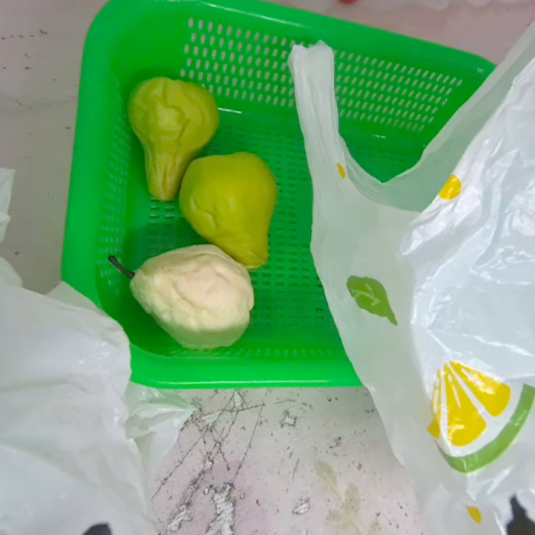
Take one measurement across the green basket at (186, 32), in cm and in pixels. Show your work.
Physical size ≈ 27.0 cm
Edge pixels: (209, 387), (299, 11)
Size in the image = √((299 - 209)² + (387 - 11)²) = 387 px
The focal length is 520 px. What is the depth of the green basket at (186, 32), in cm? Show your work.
Distance = focal length · physical size / size in the image = 520 · 27.0 / 387 = 36.3 cm
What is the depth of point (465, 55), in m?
0.449
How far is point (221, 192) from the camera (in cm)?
36.8
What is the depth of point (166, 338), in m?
0.364
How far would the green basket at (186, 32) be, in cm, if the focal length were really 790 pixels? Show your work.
Distance = focal length · physical size / size in the image = 790 · 27.0 / 387 = 55.1 cm
